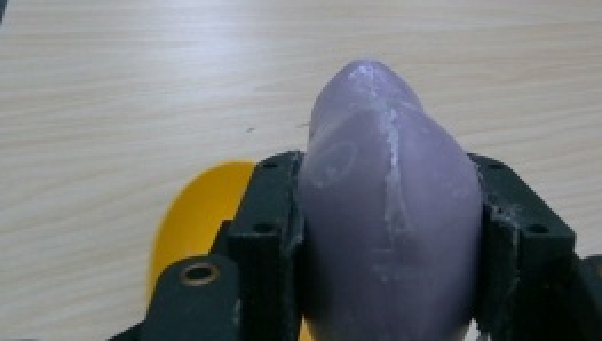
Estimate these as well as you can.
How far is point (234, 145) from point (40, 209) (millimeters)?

approximately 107 mm

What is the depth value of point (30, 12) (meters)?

approximately 0.375 m

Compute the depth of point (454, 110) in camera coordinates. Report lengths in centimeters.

approximately 33.4 cm

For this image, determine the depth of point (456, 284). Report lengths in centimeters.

approximately 7.8 cm

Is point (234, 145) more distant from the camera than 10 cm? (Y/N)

Y

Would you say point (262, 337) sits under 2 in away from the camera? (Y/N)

N

